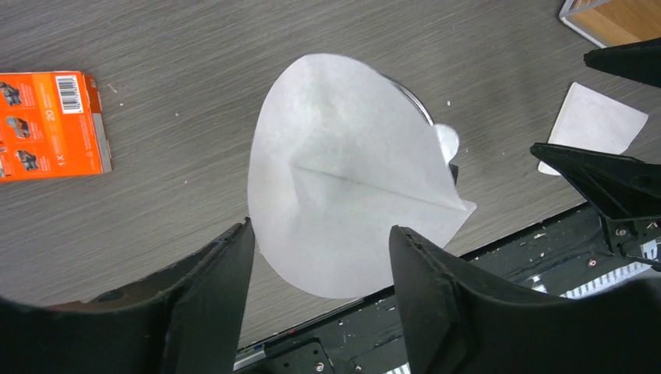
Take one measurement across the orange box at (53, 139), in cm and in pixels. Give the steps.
Real span ≈ 10.0 cm
Opposite edges: (52, 72), (55, 177)
Span in the image = √((55 - 52)² + (177 - 72)²) = 105 px
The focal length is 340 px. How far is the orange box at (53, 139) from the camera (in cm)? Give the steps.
Depth = focal length × real span / span in the image = 340 × 10.0 / 105 = 32.4 cm
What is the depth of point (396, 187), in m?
0.162
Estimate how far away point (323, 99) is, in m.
0.153
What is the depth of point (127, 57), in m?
0.343
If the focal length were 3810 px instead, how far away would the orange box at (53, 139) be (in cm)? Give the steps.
Depth = focal length × real span / span in the image = 3810 × 10.0 / 105 = 362.9 cm
